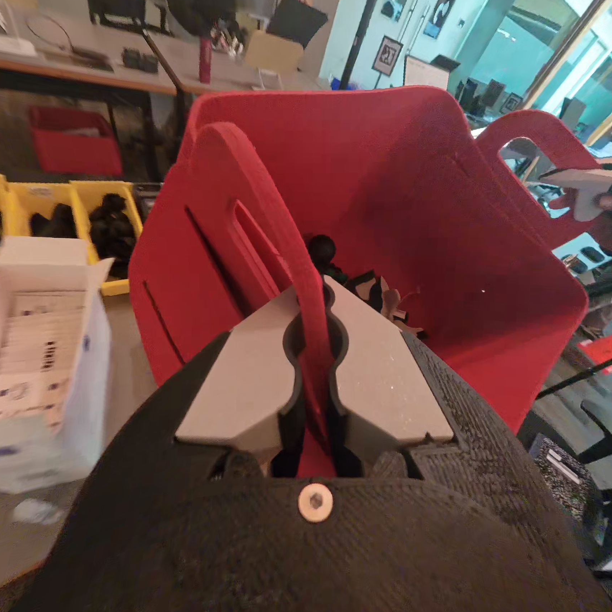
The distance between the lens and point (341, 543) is 0.05 m.
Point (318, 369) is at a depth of 0.11 m.
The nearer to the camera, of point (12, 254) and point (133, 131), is point (12, 254).
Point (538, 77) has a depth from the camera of 4.66 m.
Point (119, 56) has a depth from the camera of 1.61 m.
